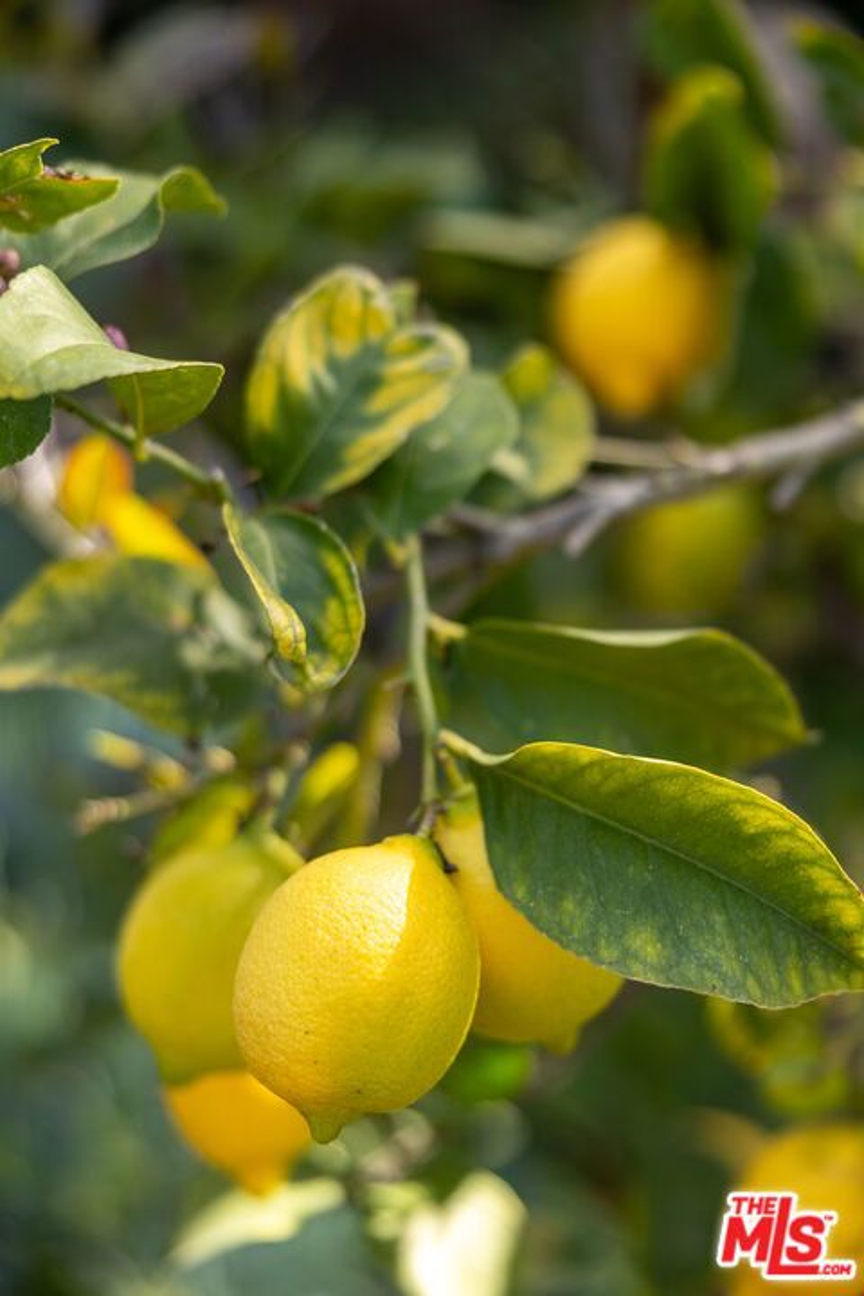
A string stretched from the green leaf at column 620, row 692 to the cluster of lemon at column 332, row 981 would measure 5.9 inches.
From the camera's viewpoint, the closer of the green leaf at column 620, row 692 and the cluster of lemon at column 332, row 981 is the cluster of lemon.
In camera coordinates, the yellowing leaf at column 344, row 384 has a depth of 26.0 inches.
The real-world distance between the ripe yellow lemon at column 357, row 983 and the yellowing leaf at column 344, row 384 is approximately 7.4 inches.
